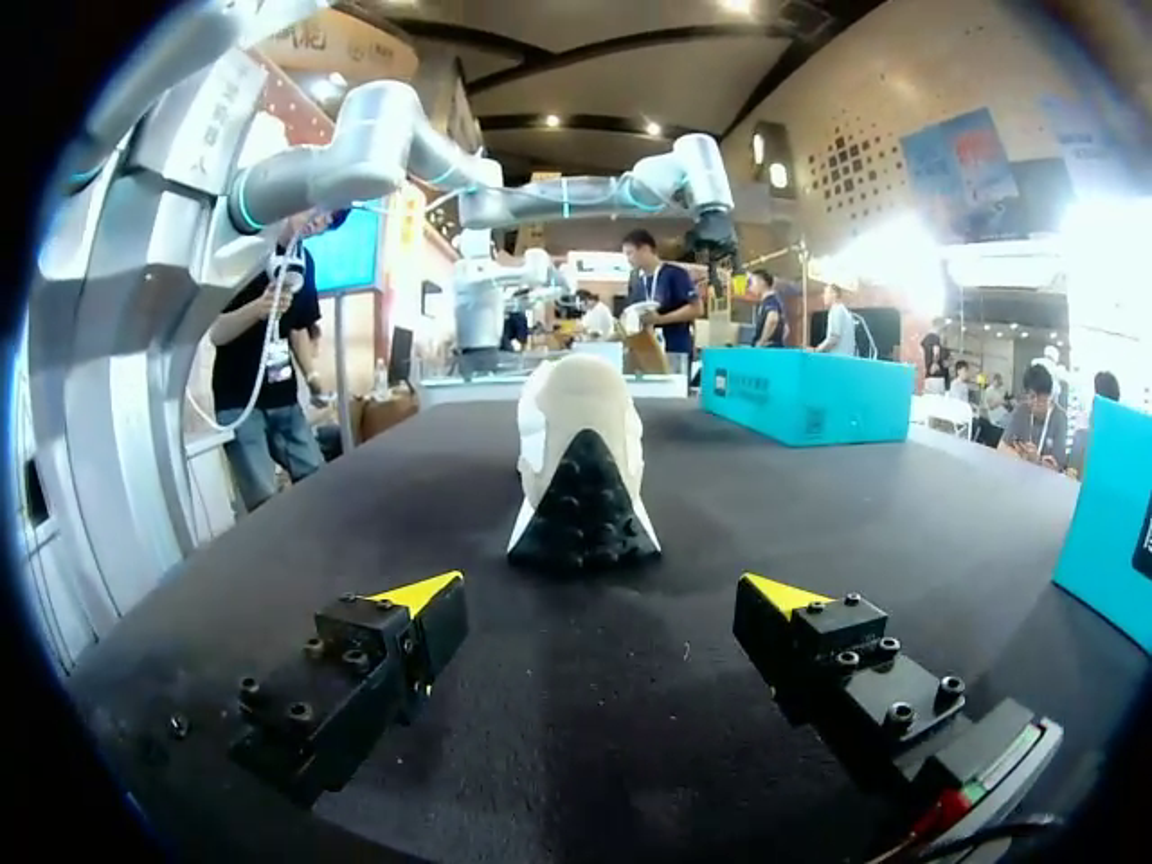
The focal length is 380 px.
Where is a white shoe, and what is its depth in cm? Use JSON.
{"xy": [582, 521], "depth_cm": 20.0}
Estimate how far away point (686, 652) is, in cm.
14.8
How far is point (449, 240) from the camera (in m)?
5.350
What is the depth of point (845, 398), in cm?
49.5
